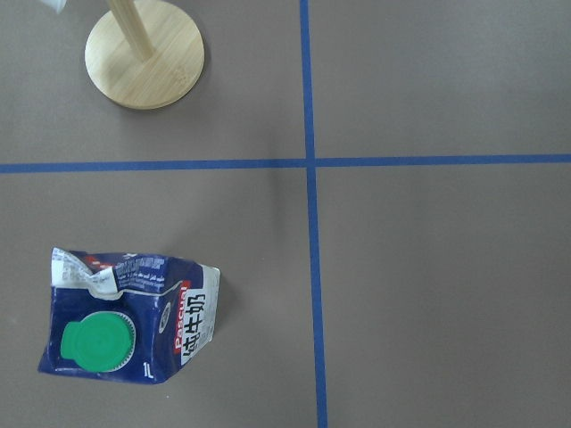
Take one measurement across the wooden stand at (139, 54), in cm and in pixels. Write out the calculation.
Real size ≈ 12.8 cm
Endpoints: (85, 54), (203, 54)
Apparent size = 203 − 85 = 118 px
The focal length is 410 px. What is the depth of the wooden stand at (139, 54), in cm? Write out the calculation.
Distance from the camera = focal length × real size / apparent size = 410 × 12.8 / 118 = 44.5 cm
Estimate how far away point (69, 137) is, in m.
0.445
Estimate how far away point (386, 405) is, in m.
0.413
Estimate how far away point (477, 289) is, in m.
0.437
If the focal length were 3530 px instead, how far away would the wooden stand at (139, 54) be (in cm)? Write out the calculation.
Distance from the camera = focal length × real size / apparent size = 3530 × 12.8 / 118 = 382.9 cm
